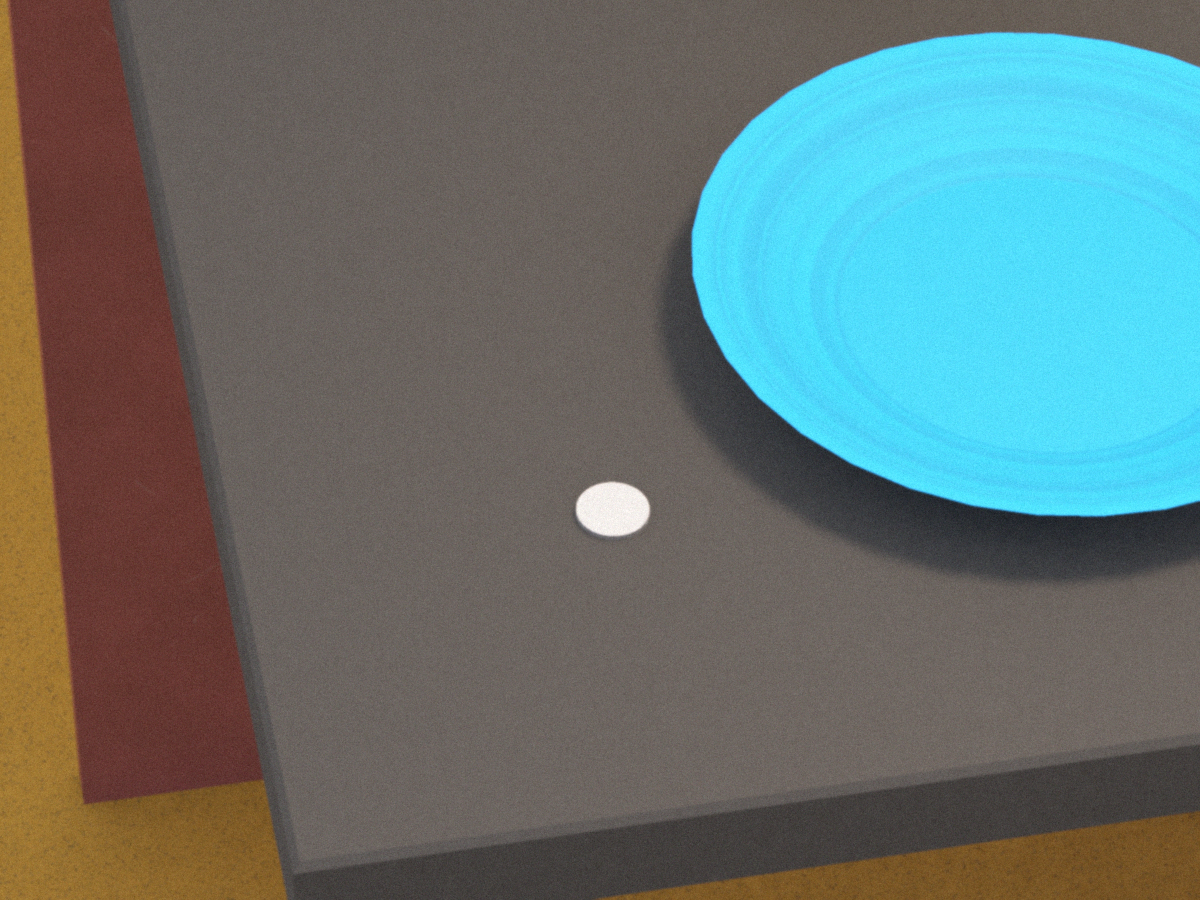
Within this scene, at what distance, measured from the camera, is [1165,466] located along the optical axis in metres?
1.141

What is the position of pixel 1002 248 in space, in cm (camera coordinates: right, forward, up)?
(10.9, 121.0, 5.5)

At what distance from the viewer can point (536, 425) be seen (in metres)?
1.164

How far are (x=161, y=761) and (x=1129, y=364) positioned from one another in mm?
1037

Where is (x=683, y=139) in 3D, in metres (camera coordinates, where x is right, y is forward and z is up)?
(0.023, 1.244, 0.086)

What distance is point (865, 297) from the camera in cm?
119.5

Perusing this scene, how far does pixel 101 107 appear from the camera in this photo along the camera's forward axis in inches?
72.66

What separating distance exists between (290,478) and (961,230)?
20.1 cm

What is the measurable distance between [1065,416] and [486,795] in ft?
0.645

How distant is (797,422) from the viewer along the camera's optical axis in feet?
3.724

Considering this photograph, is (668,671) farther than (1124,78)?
No

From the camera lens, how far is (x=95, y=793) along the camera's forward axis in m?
2.147

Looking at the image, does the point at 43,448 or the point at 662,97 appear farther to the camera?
the point at 43,448

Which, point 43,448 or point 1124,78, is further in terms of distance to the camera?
point 43,448

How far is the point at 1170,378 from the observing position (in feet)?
3.857

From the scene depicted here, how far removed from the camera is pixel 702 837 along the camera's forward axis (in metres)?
1.080

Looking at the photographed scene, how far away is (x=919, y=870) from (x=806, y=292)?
97.9 centimetres
